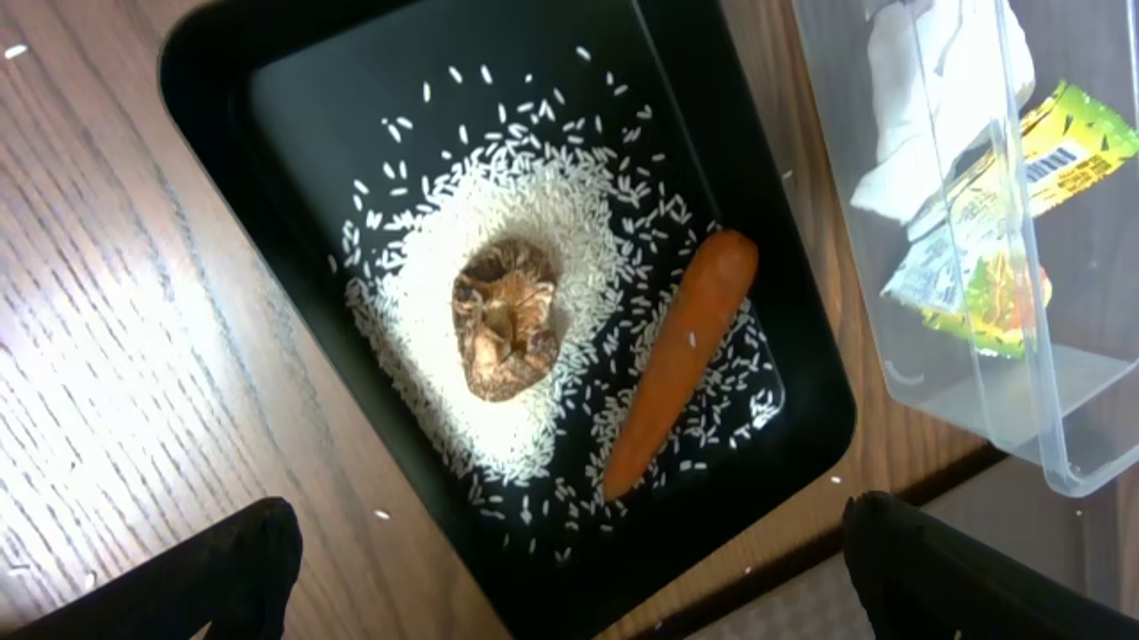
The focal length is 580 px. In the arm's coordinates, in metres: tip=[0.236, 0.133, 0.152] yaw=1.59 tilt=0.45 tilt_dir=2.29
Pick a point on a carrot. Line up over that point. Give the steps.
Carrot: at (721, 269)
Spot straight below the gripper: (440, 339)
Gap right in the image ≈ 0.117 m
Gap up in the image ≈ 0.029 m
Image right, in the arm's axes = (cos(yaw), sin(yaw)) = (cos(1.59), sin(1.59)) = (-0.019, 1.000)
Image up, in the arm's axes = (-sin(yaw), cos(yaw)) = (-1.000, -0.019)
Move = gap right × image right + gap up × image up = 0.117 × (-0.019, 1.000) + 0.029 × (-1.000, -0.019) = (-0.031, 0.116) m
Goal = tip + move = (0.236, 0.133) + (-0.031, 0.116) = (0.205, 0.249) m
Length of the move = √((-0.031)² + 0.116²) = 0.120 m
Lined up before the move (within 0.02 m)? 0.120 ≥ 0.02, so no
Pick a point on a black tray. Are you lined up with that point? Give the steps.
Black tray: at (662, 38)
Spot straight below the gripper: (440, 339)
Gap right in the image ≈ 0.095 m
Gap up in the image ≈ 0.126 m
Image right, in the arm's axes = (cos(yaw), sin(yaw)) = (cos(1.59), sin(1.59)) = (-0.019, 1.000)
Image up, in the arm's axes = (-sin(yaw), cos(yaw)) = (-1.000, -0.019)
Move = gap right × image right + gap up × image up = 0.095 × (-0.019, 1.000) + 0.126 × (-1.000, -0.019) = (-0.128, 0.093) m
Goal = tip + move = (0.236, 0.133) + (-0.128, 0.093) = (0.108, 0.226) m
Length of the move = √((-0.128)² + 0.093²) = 0.158 m
Lined up (within 0.02 m)? 0.158 ≥ 0.02, so no
